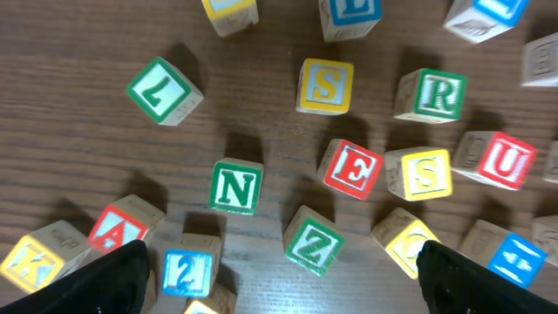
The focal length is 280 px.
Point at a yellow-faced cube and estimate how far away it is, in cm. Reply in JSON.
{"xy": [326, 75], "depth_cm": 17.1}
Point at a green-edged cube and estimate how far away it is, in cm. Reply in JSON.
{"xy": [431, 91], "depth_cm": 17.4}
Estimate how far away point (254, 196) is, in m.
0.176
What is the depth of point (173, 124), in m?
0.192
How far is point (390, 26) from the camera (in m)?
0.199
